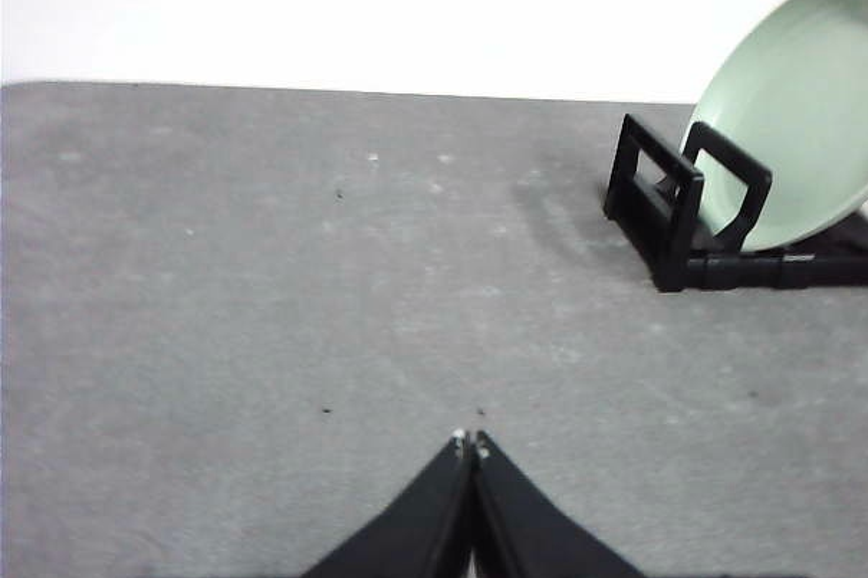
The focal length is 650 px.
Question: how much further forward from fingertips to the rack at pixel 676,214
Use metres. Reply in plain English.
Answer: The remaining forward travel before the fingers are even with the rack at pixel 676,214 is 0.289 metres.

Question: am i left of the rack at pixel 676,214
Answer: yes

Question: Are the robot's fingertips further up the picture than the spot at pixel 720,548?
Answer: Yes.

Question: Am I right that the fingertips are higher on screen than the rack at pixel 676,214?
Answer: No.

